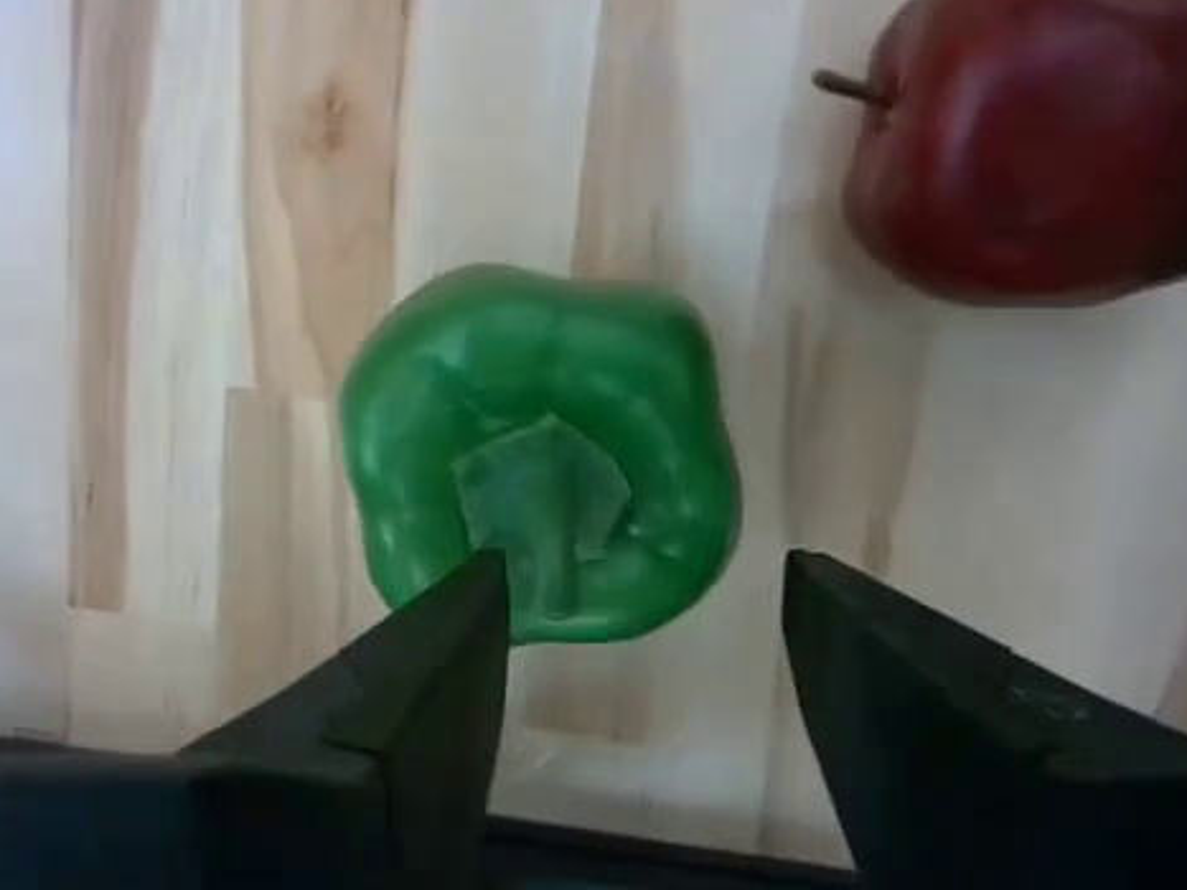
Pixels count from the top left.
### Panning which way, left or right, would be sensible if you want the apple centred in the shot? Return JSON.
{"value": "right"}

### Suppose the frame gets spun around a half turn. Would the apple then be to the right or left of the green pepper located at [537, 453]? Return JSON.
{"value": "left"}

